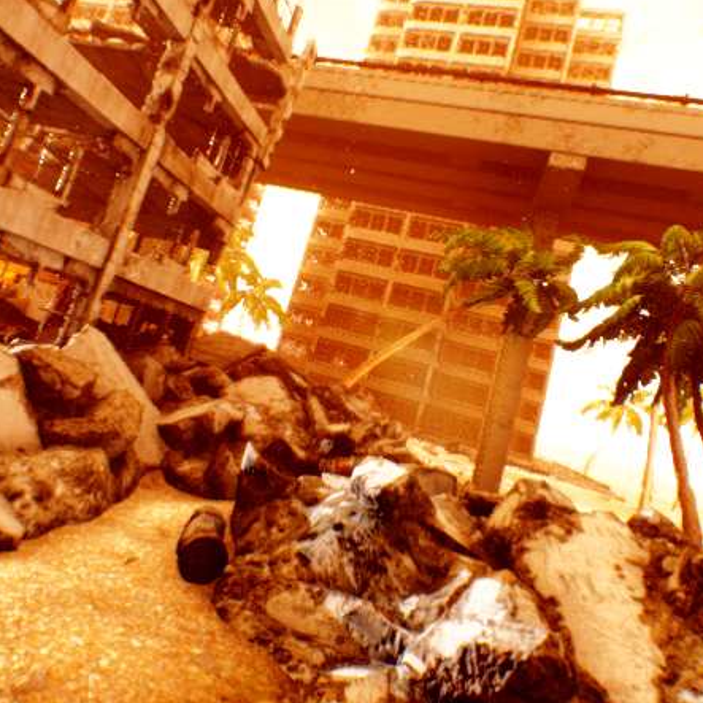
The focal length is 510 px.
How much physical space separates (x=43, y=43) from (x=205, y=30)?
532 centimetres

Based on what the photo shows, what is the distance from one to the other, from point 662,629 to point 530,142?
2316cm

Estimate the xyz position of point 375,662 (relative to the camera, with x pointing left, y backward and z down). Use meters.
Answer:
(-0.22, -5.07, 2.86)

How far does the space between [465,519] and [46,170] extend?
17.4 meters

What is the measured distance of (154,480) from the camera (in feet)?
29.6

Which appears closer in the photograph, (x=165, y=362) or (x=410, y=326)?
(x=165, y=362)

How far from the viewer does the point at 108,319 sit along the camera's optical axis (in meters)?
31.6

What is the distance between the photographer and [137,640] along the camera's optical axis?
4.35 metres

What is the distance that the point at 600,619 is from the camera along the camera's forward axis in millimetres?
5776

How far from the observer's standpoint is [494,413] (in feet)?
87.2

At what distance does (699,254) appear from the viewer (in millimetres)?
17198

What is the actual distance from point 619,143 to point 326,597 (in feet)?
81.7

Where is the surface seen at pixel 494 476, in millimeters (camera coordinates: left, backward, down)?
(-7086, -26208, 6086)

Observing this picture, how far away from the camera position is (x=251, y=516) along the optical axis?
7136 mm

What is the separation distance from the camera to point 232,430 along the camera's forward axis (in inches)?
445

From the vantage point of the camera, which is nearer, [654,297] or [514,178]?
[654,297]

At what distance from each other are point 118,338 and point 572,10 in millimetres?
56432

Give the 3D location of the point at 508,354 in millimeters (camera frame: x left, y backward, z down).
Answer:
(-8160, -26732, 44)

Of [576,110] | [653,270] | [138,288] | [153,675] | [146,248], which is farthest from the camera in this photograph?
[146,248]

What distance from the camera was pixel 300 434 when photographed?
39.0 ft

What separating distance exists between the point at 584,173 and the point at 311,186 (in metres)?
19.3

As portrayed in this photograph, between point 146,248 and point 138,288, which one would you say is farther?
point 146,248

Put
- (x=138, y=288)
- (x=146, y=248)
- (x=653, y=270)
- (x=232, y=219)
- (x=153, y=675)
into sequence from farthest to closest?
(x=146, y=248), (x=653, y=270), (x=232, y=219), (x=138, y=288), (x=153, y=675)
